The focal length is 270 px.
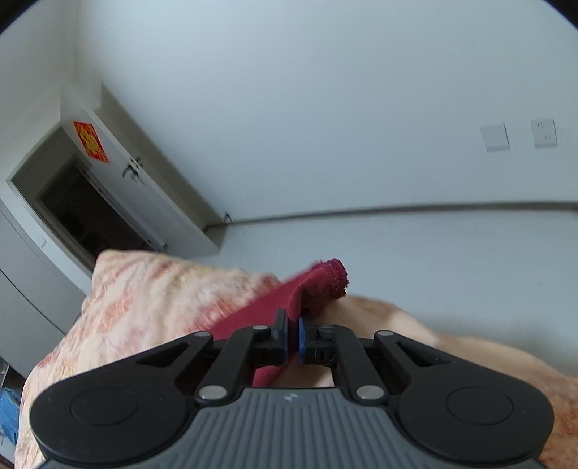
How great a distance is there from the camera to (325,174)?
1328mm

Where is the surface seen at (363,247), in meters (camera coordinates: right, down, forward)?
(0.367, -0.023, 1.339)

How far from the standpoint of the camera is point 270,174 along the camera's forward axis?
5.043 ft

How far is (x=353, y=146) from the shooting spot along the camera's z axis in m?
1.100

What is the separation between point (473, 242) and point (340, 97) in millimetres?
809

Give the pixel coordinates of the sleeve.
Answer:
(318, 285)

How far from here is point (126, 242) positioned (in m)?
3.527

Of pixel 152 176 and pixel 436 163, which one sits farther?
pixel 152 176

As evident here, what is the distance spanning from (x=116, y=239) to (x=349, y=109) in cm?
379.3

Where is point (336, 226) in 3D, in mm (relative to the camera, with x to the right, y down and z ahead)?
(270, -152, 1586)

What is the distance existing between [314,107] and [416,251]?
0.775 meters

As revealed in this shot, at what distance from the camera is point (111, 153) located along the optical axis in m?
1.638

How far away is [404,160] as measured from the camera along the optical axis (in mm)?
1015

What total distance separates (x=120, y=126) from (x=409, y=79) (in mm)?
2375

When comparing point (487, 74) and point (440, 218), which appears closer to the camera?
point (487, 74)

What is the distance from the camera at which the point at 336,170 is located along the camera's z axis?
1.268m

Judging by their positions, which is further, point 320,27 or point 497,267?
point 497,267

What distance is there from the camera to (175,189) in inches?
89.51
